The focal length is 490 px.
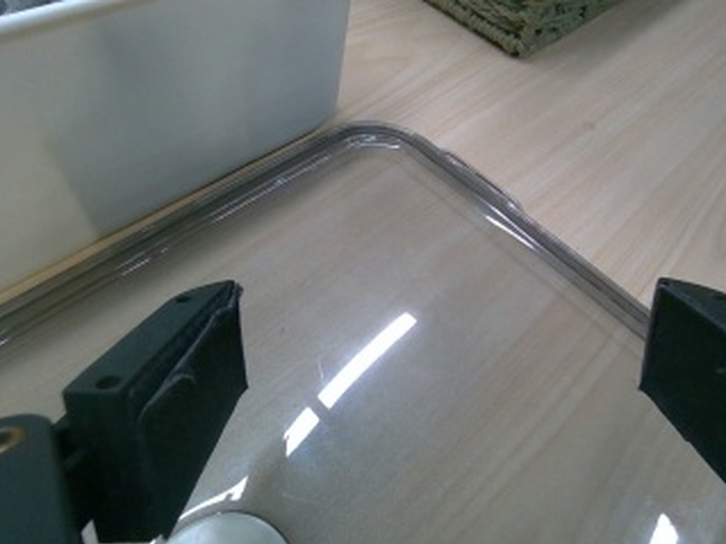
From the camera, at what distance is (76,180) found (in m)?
0.14

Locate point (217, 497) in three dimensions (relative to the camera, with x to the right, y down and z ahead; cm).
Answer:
(-3.7, 5.7, 12.7)

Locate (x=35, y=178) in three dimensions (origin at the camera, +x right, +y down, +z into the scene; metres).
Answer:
(-0.083, -0.024, 0.130)

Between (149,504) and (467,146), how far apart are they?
0.18 m

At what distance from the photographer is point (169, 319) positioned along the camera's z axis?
0.251 ft

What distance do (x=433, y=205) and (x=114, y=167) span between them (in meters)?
0.11

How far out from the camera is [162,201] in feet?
0.55

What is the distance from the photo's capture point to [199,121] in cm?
15.4

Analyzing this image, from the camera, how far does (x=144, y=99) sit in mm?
135

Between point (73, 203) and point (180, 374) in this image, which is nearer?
point (180, 374)

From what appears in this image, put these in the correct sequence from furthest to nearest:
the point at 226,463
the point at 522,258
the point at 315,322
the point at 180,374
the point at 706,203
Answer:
the point at 706,203 → the point at 522,258 → the point at 315,322 → the point at 226,463 → the point at 180,374

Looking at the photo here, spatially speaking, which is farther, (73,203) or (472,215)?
(472,215)

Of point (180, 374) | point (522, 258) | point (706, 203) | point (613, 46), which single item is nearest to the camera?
point (180, 374)

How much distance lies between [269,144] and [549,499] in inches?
5.90

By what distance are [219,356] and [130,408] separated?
0.078 feet

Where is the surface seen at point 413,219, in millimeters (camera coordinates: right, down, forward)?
(19, -20, 183)

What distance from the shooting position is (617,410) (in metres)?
0.15

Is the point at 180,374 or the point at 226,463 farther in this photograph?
the point at 226,463

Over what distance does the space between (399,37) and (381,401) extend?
19.0 centimetres

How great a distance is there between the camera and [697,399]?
0.08 meters

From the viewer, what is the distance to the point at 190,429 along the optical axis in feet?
0.24

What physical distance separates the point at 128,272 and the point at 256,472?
0.08 m

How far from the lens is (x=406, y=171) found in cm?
19.6
